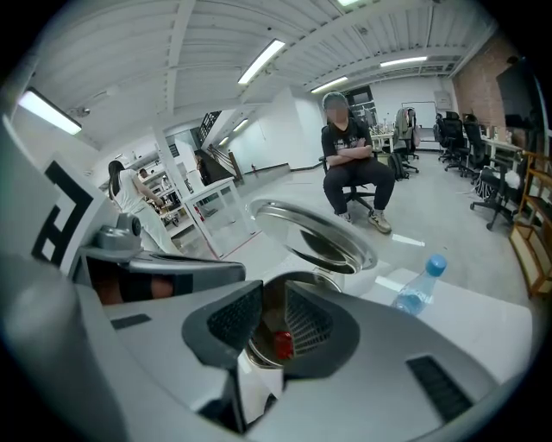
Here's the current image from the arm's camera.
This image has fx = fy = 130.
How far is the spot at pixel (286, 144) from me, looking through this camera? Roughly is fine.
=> 4.2 m
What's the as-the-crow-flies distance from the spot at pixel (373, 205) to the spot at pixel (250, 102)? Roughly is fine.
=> 4.3 m
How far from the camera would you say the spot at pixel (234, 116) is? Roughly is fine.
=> 3.8 m
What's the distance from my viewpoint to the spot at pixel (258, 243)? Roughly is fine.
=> 1.4 m
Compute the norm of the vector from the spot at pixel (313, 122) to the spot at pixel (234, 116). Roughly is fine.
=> 2.8 m
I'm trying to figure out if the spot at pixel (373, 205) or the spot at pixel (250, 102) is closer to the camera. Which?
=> the spot at pixel (373, 205)
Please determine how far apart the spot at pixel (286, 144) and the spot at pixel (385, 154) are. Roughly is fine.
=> 3.2 m
